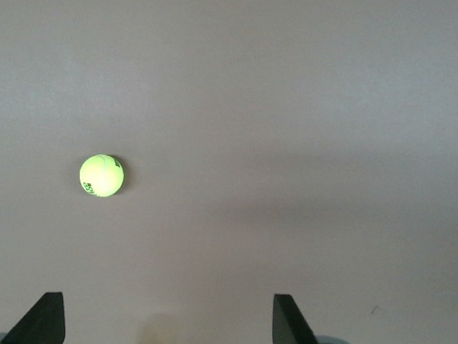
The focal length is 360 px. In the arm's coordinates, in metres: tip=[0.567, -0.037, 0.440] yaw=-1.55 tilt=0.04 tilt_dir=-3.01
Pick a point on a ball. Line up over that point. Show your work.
Ball: at (101, 172)
Where the gripper would land: (183, 184)
Offset right in the image ≈ -0.126 m
Offset up in the image ≈ 0.029 m
Image right, in the arm's axes = (cos(yaw), sin(yaw)) = (cos(-1.55), sin(-1.55)) = (0.021, -1.000)
Image up, in the arm's axes = (-sin(yaw), cos(yaw)) = (1.000, 0.021)
Move = offset right × image right + offset up × image up = -0.126 × (0.021, -1.000) + 0.029 × (1.000, 0.021) = (0.026, 0.127) m
Goal = tip + move = (0.567, -0.037) + (0.026, 0.127) = (0.593, 0.090) m
Distance to move = √(0.026² + 0.127²) = 0.130 m
Already lined up (within 0.02 m)? 0.130 ≥ 0.02, so no
